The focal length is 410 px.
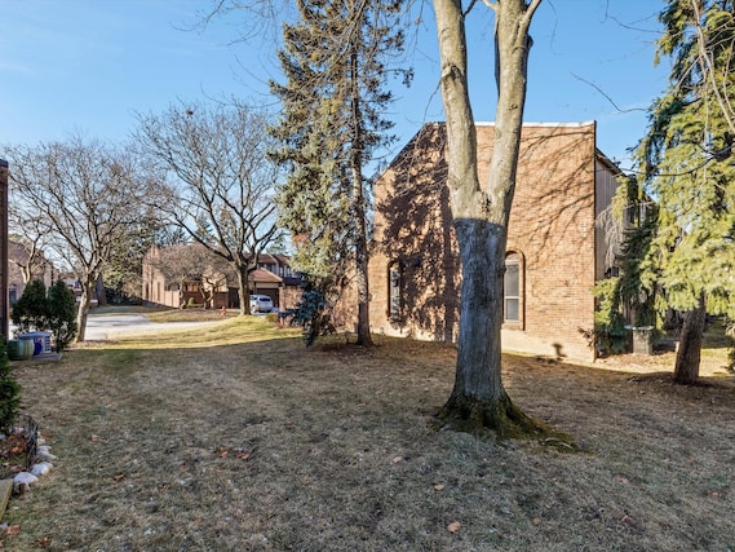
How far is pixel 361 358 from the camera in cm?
1072

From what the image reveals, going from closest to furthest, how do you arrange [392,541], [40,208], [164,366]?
[392,541] < [164,366] < [40,208]

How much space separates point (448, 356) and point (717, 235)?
6.37 meters

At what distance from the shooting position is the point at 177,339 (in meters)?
16.3

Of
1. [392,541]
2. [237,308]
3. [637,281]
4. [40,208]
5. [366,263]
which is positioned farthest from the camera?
[237,308]

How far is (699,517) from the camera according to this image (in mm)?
3351

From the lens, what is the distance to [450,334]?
43.3ft

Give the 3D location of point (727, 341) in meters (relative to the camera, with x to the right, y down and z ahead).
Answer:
(11.41, 2.09, 13.07)

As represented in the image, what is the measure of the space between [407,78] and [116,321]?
2391cm

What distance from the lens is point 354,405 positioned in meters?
6.38

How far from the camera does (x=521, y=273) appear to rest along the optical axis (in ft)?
38.0

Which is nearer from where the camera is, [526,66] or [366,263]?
[526,66]

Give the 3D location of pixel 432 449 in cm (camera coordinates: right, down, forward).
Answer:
(70, 188, 444)

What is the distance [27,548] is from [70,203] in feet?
50.3

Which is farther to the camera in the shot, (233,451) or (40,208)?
(40,208)

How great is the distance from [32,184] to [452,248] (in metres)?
15.0

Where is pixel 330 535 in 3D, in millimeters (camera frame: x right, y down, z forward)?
(-276, 1906, 2997)

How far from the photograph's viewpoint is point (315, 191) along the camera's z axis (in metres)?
11.8

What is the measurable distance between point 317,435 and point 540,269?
854 centimetres

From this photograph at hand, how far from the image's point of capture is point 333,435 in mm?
5035

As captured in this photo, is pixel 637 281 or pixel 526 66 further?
pixel 637 281

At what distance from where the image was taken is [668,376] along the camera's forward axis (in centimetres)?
853

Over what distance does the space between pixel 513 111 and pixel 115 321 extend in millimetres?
27609
